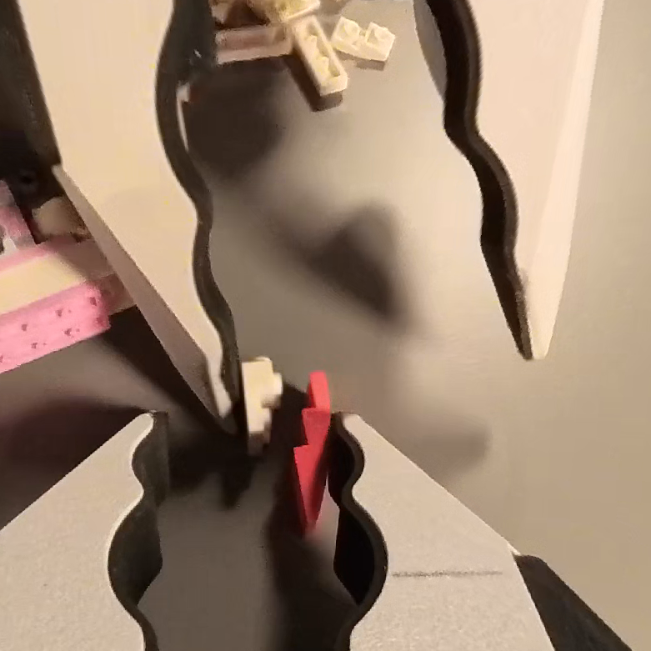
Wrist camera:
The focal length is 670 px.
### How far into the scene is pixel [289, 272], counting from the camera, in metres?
Around 0.176 m.

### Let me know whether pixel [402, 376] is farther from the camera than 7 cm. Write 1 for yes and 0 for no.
1

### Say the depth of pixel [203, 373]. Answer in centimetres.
Estimated at 13.7 cm.

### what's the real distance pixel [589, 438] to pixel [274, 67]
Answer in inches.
About 5.2 in, straight-line.

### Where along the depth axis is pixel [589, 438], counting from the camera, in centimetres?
Looks like 16.0 cm.

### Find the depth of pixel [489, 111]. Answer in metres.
Approximately 0.125 m.

